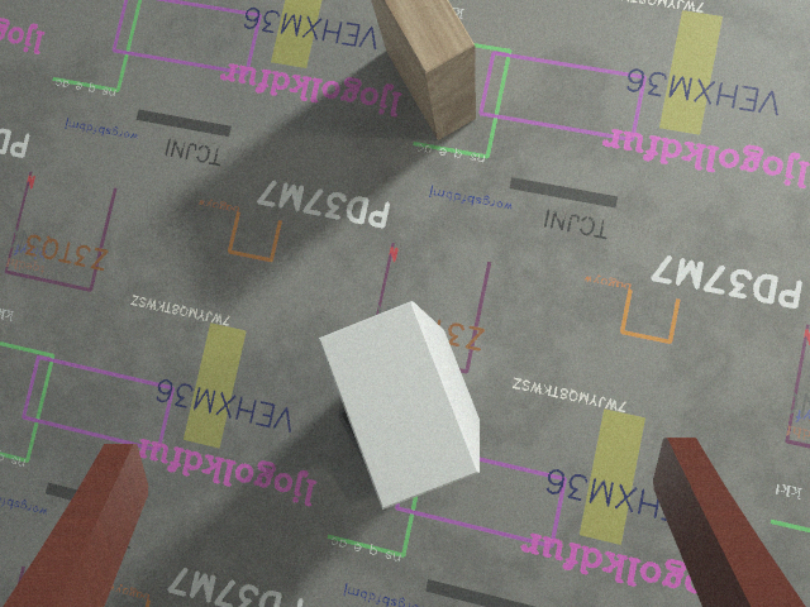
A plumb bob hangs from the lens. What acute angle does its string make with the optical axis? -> Approx. 8°
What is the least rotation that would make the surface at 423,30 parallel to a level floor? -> Approx. 0°
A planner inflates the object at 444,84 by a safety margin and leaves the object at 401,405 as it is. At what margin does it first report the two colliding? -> Approx. 14.6 cm
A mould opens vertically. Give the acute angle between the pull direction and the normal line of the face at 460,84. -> Approx. 90°
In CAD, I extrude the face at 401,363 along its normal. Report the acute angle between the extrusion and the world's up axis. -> Approx. 0°
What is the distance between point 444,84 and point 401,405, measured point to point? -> Approx. 25.0 cm
